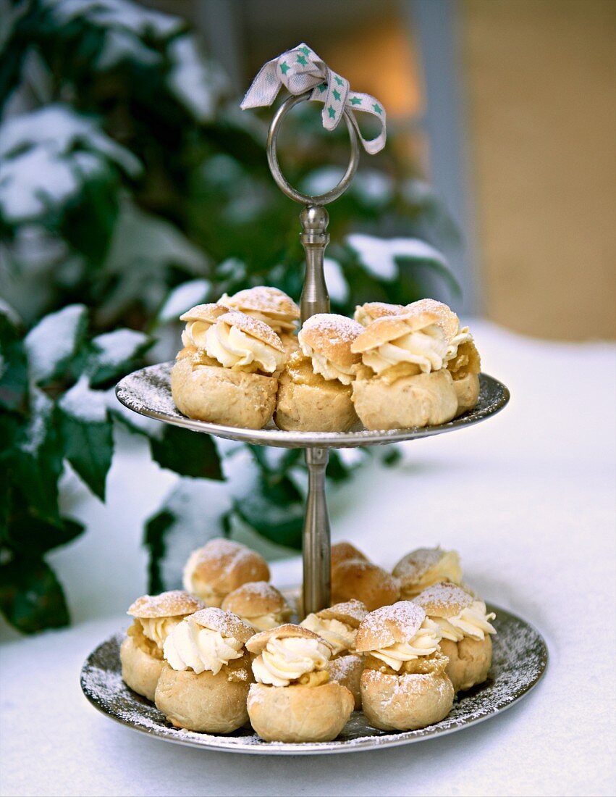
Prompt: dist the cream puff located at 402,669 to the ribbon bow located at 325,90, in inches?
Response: 12.7 inches

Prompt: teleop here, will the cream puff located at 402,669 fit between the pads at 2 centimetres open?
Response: no

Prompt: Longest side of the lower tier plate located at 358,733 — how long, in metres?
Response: 0.245 metres

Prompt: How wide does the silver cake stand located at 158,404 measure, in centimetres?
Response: 28.0 centimetres

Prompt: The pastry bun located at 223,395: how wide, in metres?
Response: 0.057 metres

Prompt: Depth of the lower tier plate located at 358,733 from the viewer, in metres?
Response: 0.781 metres

